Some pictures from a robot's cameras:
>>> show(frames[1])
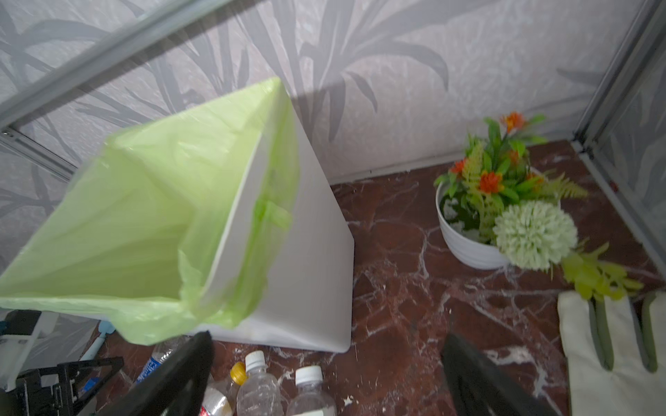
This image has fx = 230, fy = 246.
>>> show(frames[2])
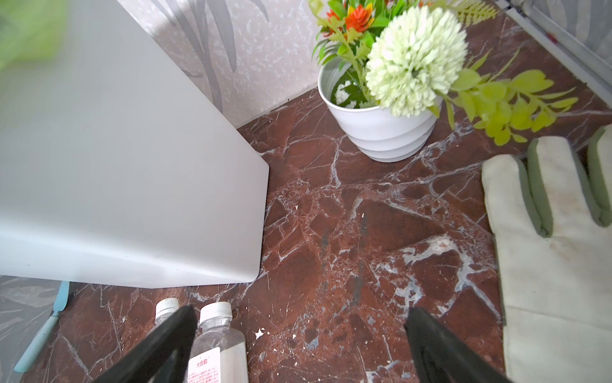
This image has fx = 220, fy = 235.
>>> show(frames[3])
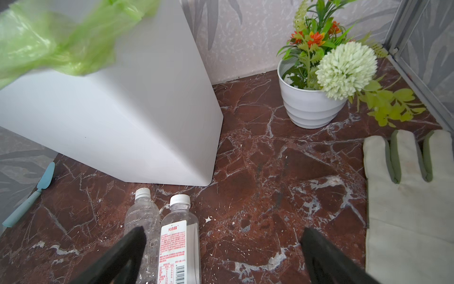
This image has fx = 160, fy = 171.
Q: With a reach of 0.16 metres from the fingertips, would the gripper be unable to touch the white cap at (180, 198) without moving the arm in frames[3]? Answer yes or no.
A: yes
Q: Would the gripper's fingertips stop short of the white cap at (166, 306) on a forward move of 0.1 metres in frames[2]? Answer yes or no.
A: yes
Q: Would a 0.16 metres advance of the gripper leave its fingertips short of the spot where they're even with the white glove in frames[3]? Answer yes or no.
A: no
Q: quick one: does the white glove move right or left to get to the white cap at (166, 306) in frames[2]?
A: left
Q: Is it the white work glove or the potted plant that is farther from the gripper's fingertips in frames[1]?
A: white work glove
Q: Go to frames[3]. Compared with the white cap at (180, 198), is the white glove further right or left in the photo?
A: right
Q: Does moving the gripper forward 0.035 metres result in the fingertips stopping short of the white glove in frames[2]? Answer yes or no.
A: yes
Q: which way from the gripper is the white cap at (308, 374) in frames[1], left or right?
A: left
